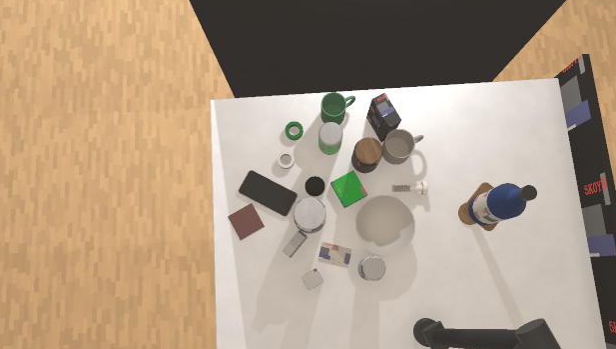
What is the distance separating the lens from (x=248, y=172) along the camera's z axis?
5.001ft

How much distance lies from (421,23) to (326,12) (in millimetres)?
314

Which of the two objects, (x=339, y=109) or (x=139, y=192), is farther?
(x=139, y=192)

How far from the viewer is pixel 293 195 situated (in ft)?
4.952

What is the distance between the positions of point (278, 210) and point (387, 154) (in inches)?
13.52

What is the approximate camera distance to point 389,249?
57.55 inches

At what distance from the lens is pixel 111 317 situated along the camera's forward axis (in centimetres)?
215.6

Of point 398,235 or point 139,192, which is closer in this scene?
point 398,235

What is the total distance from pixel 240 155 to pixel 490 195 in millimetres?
714

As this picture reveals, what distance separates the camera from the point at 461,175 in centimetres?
151.9

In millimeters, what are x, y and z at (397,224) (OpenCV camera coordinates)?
(252, 139, 1492)

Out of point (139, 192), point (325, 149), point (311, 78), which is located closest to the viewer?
point (325, 149)

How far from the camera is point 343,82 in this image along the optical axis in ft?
6.866

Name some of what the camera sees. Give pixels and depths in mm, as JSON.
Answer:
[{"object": "box", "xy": [382, 116], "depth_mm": 1378}, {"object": "mug", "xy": [334, 107], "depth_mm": 1558}, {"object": "bolt", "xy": [412, 188], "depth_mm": 1487}]

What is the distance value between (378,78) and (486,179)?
0.719 meters

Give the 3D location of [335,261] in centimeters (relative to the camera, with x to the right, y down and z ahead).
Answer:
(7.8, 23.9, 148.2)

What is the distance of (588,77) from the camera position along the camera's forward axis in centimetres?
140.6

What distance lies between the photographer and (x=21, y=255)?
2206 mm
